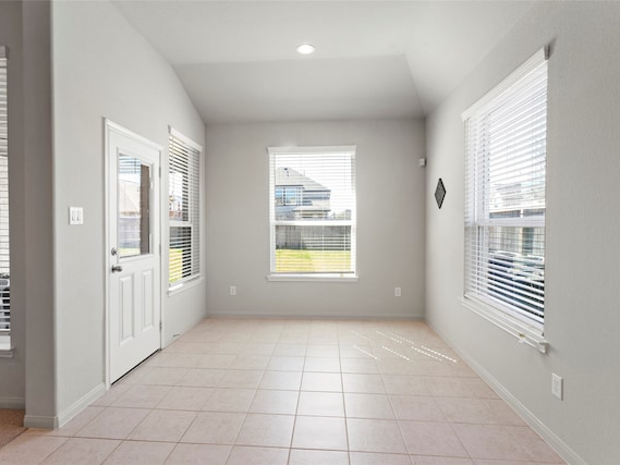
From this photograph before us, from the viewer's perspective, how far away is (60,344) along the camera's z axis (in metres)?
2.22

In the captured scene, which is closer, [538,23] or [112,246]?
[538,23]

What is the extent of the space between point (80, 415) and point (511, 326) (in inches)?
119

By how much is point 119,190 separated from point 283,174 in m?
2.34

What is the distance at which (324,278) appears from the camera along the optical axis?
480 cm

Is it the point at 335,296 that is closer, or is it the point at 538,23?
the point at 538,23

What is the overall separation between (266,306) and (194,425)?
2606 mm

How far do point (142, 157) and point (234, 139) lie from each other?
5.82 ft

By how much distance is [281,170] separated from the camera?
4.82 meters

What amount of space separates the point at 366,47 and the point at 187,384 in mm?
3490

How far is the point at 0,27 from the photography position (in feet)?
7.93

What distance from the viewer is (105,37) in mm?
2666

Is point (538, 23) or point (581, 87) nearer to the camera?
point (581, 87)

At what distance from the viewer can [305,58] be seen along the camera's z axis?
12.2 feet

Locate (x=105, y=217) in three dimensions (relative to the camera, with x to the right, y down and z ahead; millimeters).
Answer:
(-1553, -116, 2653)

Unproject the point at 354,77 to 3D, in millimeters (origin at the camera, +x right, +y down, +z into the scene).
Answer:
(502, -1742, 3972)

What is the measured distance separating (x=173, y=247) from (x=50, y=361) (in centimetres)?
192

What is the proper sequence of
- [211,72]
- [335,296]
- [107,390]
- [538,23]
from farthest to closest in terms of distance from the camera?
1. [335,296]
2. [211,72]
3. [107,390]
4. [538,23]

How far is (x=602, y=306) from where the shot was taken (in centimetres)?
168

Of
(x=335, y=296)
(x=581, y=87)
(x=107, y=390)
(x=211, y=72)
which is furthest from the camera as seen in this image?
(x=335, y=296)

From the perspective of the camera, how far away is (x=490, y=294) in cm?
292

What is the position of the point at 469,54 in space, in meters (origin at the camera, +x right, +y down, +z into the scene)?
(1.35, -1.51, 3.02)

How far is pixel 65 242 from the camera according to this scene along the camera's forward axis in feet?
7.45
